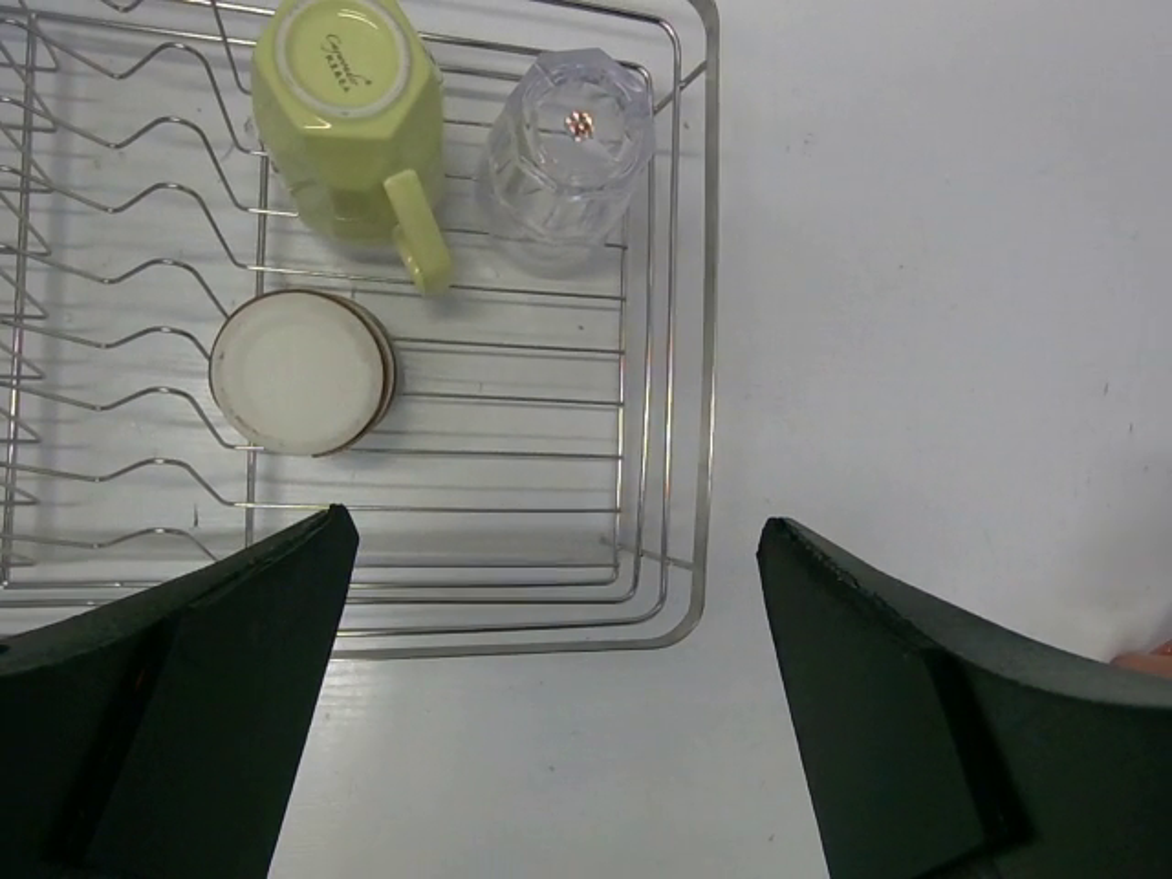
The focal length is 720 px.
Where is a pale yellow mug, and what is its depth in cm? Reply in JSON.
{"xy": [348, 86], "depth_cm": 26.5}
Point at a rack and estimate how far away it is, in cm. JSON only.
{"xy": [526, 493], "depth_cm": 41.5}
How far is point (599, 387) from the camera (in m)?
0.42
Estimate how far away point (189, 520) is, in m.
0.38
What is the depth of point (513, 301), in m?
0.41
